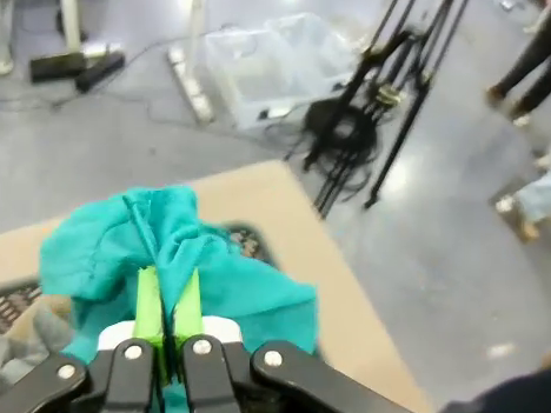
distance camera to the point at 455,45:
9 feet
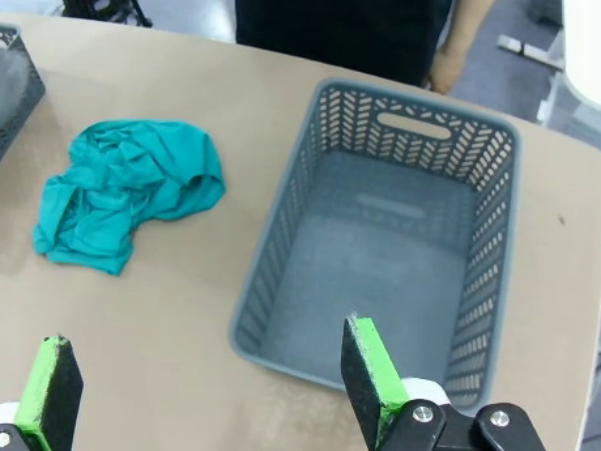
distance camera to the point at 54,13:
6 feet
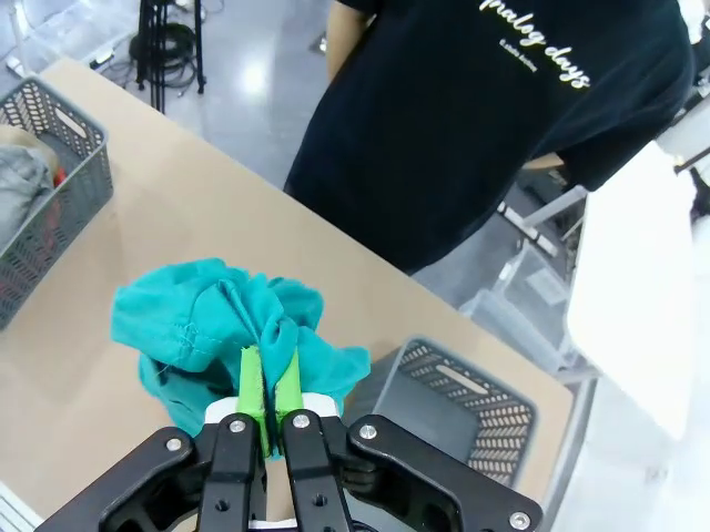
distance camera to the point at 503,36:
1 foot
